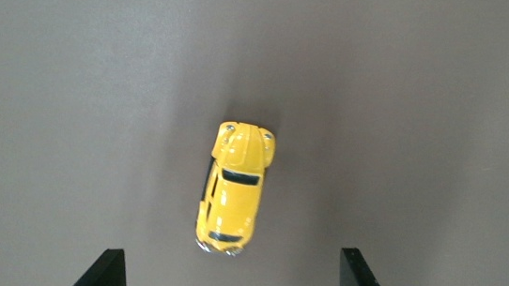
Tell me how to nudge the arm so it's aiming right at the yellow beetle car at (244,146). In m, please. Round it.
0.00 to the right / 0.03 up
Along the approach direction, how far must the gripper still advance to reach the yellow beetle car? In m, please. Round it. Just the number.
0.12
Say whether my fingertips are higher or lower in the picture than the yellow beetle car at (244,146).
lower
